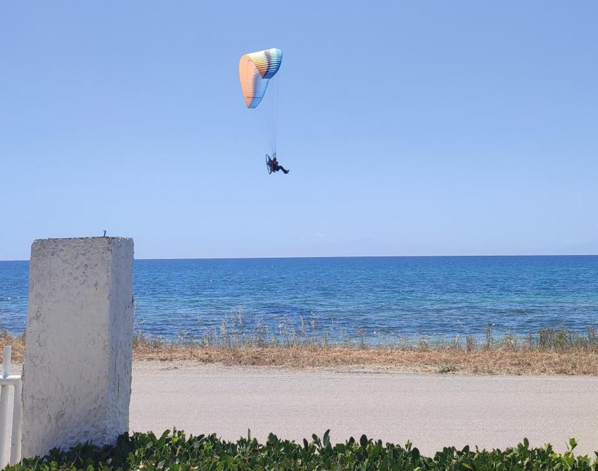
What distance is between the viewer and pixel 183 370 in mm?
12897

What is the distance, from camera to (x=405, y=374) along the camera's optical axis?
1198cm

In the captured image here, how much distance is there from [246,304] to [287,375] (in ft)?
112

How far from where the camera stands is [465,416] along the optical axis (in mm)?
8769

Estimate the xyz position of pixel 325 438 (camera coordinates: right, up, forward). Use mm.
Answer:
(167, -1224, 4196)

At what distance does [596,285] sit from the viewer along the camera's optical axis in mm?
59126

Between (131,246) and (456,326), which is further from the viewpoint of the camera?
(456,326)

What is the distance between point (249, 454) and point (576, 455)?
421 centimetres

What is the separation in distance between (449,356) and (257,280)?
2635 inches

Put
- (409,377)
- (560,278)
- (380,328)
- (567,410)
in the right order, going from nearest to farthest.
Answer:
(567,410) < (409,377) < (380,328) < (560,278)

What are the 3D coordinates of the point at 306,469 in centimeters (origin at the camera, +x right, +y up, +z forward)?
(5, -121, 362)

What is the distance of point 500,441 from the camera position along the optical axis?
7.62 m

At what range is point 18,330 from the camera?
28.1m

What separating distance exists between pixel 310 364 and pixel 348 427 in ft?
15.5

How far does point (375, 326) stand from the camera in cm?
3027

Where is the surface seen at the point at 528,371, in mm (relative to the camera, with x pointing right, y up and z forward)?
(4103, -2423, 11977)

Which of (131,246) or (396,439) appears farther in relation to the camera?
(396,439)

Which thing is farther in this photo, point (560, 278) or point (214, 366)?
point (560, 278)

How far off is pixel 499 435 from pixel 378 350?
24.9 ft

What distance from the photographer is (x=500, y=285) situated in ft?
200

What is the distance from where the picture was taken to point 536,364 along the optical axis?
41.3ft

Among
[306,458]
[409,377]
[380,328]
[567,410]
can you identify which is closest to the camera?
[306,458]

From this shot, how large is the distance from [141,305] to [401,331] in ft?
69.6
